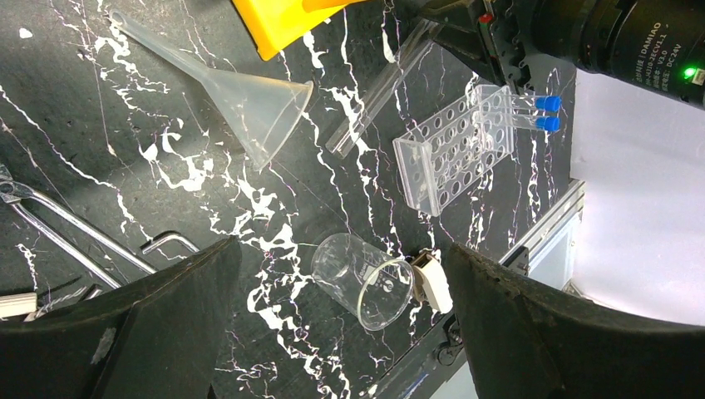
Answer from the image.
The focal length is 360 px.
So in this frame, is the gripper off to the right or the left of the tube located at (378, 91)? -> left
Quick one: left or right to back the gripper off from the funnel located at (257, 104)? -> right
